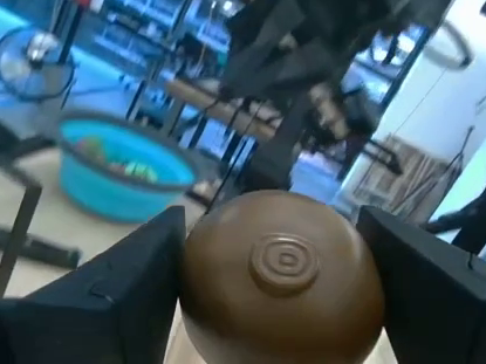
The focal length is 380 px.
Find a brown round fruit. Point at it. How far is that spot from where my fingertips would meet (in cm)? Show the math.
Where the fingertips would meet: pixel (278, 223), depth ≈ 11.0 cm
Brown round fruit: pixel (279, 274), depth ≈ 7.8 cm
Forward = object depth - fingertip depth = 7.8 - 11.0 = -3.2 cm
Right of the fingertips ≈ -0.3 cm
Down from the fingertips ≈ 0.5 cm
Distance = √(forward² + right² + down²) = √((-3.2)² + (-0.3)² + 0.5²) = 3.3 cm
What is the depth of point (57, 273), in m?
0.34
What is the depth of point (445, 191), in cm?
400.0
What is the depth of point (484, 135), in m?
3.84
